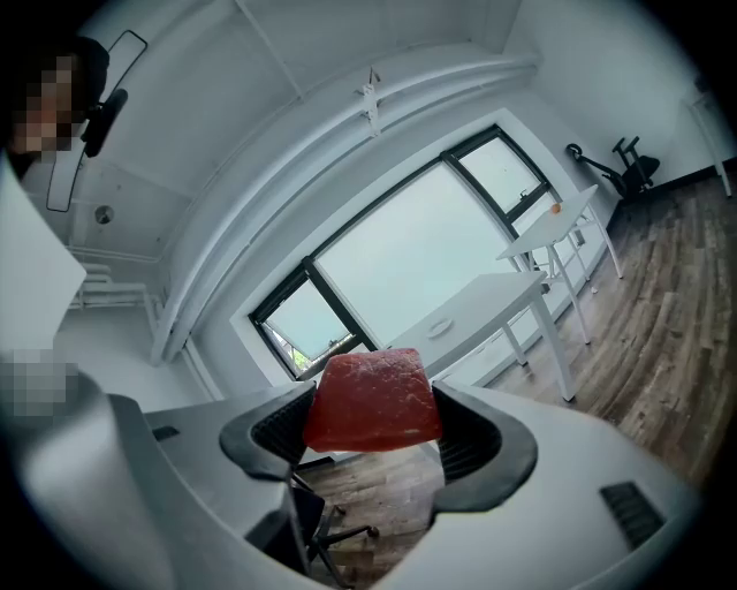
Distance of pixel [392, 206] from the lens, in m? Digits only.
1.41
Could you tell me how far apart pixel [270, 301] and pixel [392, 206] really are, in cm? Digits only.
145
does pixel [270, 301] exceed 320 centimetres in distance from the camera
No
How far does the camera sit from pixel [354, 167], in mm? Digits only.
1117
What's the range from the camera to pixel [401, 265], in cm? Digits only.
144
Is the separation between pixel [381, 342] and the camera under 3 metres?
Yes
